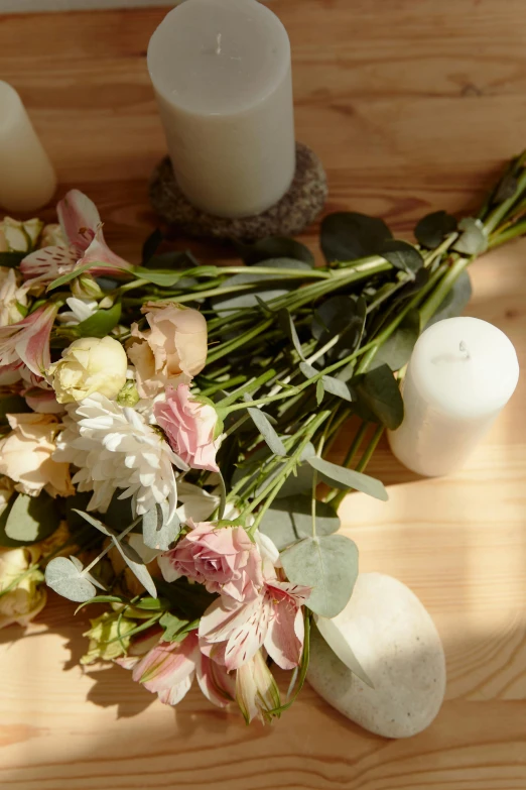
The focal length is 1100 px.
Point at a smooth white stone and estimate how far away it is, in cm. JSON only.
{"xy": [384, 660], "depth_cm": 65.4}
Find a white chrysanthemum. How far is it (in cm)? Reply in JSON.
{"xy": [117, 455], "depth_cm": 53.3}
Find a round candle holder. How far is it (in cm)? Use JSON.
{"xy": [246, 227], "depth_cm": 73.8}
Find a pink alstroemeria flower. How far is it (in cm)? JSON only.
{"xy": [180, 672], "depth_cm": 60.0}
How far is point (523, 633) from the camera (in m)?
0.661
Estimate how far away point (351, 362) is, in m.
0.640
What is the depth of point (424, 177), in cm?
77.0
